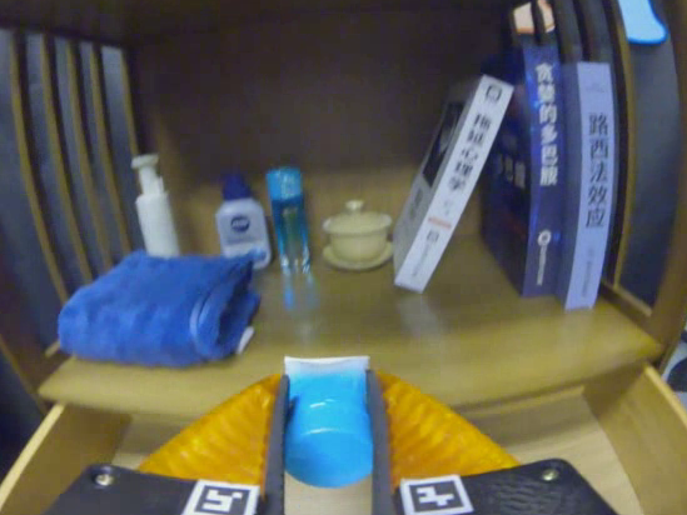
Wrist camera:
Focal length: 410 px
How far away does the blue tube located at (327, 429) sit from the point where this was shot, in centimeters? The depth is 12 cm.
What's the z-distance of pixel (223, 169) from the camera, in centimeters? I'd estimate 52 cm.
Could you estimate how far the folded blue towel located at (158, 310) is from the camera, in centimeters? Somewhere near 30 cm.
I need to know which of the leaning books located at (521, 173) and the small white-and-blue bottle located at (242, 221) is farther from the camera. That would be the small white-and-blue bottle.
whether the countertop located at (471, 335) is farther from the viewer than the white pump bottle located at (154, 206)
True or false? false
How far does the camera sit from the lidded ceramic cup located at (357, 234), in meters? Approximately 0.45 m.
